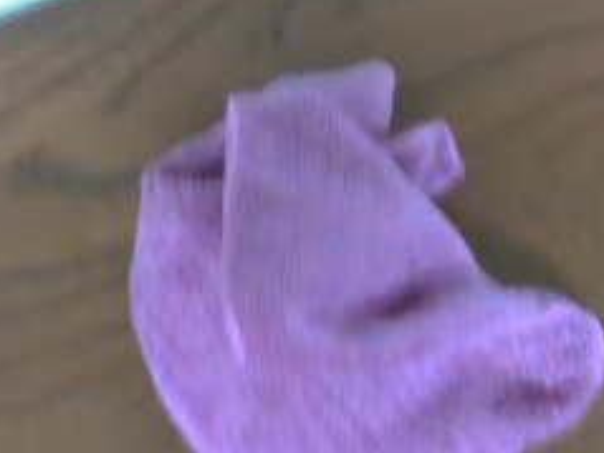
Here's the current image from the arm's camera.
Input: How far would I have to move to get from the point at (x=370, y=304) to the point at (x=13, y=206) in a straight line in centimetres? Digits only.
Output: 15.6
Input: Could you tell me how far apart the point at (x=281, y=120) and the point at (x=433, y=332) really are in centimetres? Digits only.
Output: 7.9
Input: Depth to the point at (x=13, y=206), please. I need it in centimetres. Digits only.
Output: 32.0
Input: From where this photo was taken, how far away is the point at (x=370, y=304) in centimetres? Digits only.
Output: 24.5
Input: How far away does the point at (x=579, y=213) sit from the point where this was shot in centimetres? Digits only.
Output: 32.5
Input: Which lies at a shorter distance from the camera: the point at (x=54, y=317) or the point at (x=281, y=120)?
Output: point at (x=281, y=120)
Input: Work out how far the point at (x=54, y=317) is from the point at (x=579, y=213). I need it in centimetres. Digits only.
Output: 20.7
